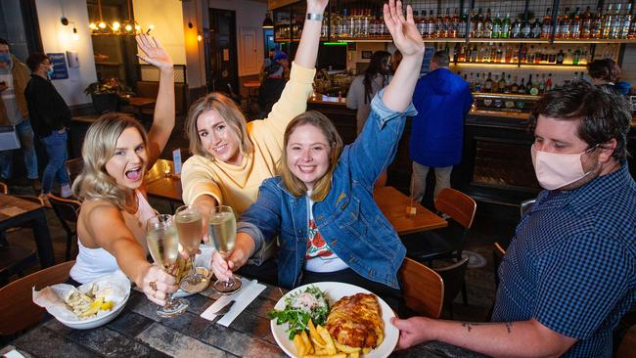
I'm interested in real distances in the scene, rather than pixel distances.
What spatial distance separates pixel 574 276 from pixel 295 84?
1.63m

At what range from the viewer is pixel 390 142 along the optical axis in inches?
68.1

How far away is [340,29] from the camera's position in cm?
636

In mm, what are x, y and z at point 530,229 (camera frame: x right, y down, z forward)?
(711, 168, 1349)

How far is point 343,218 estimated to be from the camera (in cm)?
183

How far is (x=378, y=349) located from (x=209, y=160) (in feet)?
4.22

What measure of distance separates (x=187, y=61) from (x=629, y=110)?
1036 cm

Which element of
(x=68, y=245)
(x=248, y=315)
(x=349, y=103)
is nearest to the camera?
(x=248, y=315)

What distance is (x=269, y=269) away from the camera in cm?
221

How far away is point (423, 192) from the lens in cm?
473

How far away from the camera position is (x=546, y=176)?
1.35m

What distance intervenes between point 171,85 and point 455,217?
2.11m

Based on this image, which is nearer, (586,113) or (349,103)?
(586,113)

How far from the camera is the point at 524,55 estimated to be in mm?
6422

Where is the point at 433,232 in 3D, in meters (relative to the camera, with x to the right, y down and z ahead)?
(0.91, 0.42, 3.17)

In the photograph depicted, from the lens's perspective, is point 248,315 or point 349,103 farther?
point 349,103

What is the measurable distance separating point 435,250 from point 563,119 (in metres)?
1.65

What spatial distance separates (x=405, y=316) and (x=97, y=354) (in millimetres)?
1437

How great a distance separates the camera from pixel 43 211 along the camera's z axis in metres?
2.74

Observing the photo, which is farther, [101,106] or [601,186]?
[101,106]

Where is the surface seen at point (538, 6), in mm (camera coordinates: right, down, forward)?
(3422, -2678, 6262)

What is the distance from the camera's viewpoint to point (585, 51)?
20.1 ft

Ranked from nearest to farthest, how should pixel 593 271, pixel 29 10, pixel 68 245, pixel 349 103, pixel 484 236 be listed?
pixel 593 271 → pixel 68 245 → pixel 484 236 → pixel 349 103 → pixel 29 10
